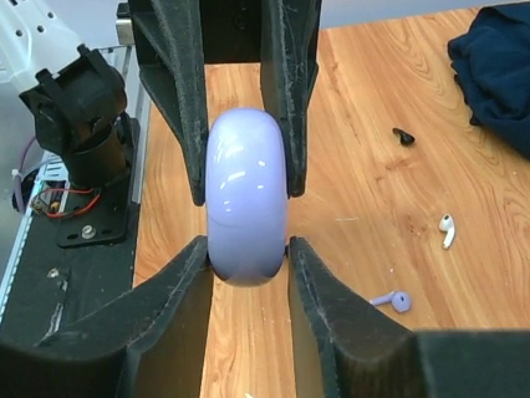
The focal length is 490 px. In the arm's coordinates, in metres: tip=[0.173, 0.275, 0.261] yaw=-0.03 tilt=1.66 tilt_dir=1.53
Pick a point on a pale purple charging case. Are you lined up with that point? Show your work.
Pale purple charging case: at (245, 162)
Spot straight below the gripper: (250, 248)
Gap right in the image ~ 0.003 m
Gap up in the image ~ -0.008 m (as if seen from straight overhead; perspective puts the point's pixel above the landing spot)
Image right, in the arm's axes = (cos(yaw), sin(yaw)) = (cos(-0.03), sin(-0.03)) = (1.000, -0.030)
Image up, in the arm's axes = (-sin(yaw), cos(yaw)) = (0.030, 1.000)
Move = gap right * image right + gap up * image up = 0.003 * (1.000, -0.030) + (-0.008) * (0.030, 1.000) = (0.003, -0.008) m
New position = tip + move = (0.173, 0.275) + (0.003, -0.008) = (0.176, 0.267) m
Distance to move = sqrt(0.003**2 + (-0.008)**2) = 0.009 m
Lined up (within 0.02 m)? 0.009 < 0.02, so yes
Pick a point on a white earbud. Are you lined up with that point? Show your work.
White earbud: at (447, 224)
Spot straight below the gripper: (250, 248)
Gap right in the image ~ 0.156 m
Gap up in the image ~ 0.204 m
Image right, in the arm's axes = (cos(yaw), sin(yaw)) = (cos(-0.03), sin(-0.03)) = (1.000, -0.030)
Image up, in the arm's axes = (-sin(yaw), cos(yaw)) = (0.030, 1.000)
Move = gap right * image right + gap up * image up = 0.156 * (1.000, -0.030) + 0.204 * (0.030, 1.000) = (0.162, 0.199) m
New position = tip + move = (0.173, 0.275) + (0.162, 0.199) = (0.335, 0.474) m
Distance to move = sqrt(0.162**2 + 0.199**2) = 0.257 m
Lined up (within 0.02 m)? 0.257 >= 0.02, so no
